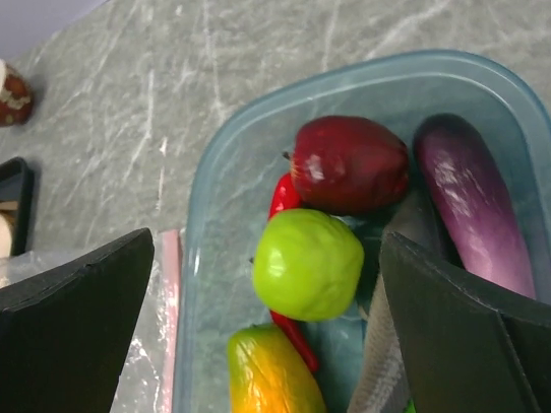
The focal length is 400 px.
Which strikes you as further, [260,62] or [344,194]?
[260,62]

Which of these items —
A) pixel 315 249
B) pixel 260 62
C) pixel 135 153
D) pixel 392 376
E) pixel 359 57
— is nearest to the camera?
pixel 392 376

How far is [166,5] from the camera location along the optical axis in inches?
21.34

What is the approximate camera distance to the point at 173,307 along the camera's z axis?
0.417 m

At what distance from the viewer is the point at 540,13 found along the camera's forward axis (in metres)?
0.287

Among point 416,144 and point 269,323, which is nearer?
point 416,144

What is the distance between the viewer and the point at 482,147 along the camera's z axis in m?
0.251

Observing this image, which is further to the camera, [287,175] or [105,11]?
[105,11]

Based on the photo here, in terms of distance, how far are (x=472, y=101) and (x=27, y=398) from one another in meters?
0.318

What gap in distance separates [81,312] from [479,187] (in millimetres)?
224

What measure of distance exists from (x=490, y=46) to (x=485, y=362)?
0.302 meters

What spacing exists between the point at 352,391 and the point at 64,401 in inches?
9.93

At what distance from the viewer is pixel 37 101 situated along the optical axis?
68.6cm

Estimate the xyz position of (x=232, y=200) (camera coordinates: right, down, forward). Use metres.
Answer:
(-0.044, -0.006, 0.405)

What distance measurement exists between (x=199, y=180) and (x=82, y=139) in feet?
1.129

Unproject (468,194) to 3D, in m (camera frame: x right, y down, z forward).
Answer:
(0.117, -0.007, 0.240)

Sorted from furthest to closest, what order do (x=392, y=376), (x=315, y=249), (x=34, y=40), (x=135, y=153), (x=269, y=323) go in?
1. (x=34, y=40)
2. (x=135, y=153)
3. (x=269, y=323)
4. (x=315, y=249)
5. (x=392, y=376)

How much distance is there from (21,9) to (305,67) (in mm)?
568

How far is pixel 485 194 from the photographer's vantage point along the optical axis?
0.780 feet

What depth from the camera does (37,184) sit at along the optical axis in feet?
2.040

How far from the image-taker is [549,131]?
26.4cm

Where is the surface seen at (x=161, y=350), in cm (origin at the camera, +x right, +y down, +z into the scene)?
(-11.7, 14.7, 41.3)

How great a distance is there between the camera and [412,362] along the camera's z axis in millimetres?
116
